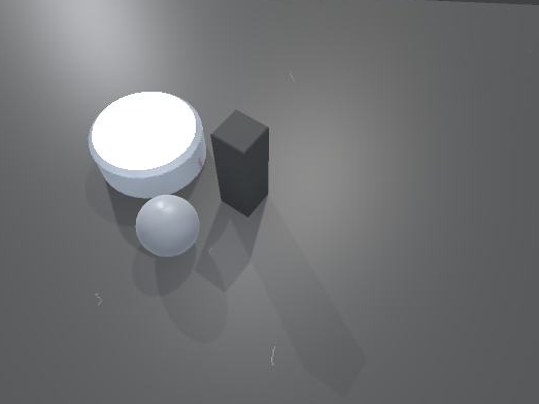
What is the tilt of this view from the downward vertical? 32°.
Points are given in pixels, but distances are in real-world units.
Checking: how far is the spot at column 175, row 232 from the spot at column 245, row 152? 7.0cm.
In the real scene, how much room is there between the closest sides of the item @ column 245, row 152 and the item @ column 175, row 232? 2.6cm.
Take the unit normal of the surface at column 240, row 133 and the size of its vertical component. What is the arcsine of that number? 90°.
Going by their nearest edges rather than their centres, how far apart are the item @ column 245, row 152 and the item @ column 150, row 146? 2.8cm.
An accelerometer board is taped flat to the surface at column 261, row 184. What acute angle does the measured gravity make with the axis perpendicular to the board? 90°.
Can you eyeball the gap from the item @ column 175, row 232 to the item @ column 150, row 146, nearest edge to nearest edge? 1.6cm.
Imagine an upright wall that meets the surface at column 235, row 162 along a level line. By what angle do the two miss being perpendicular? 90°.
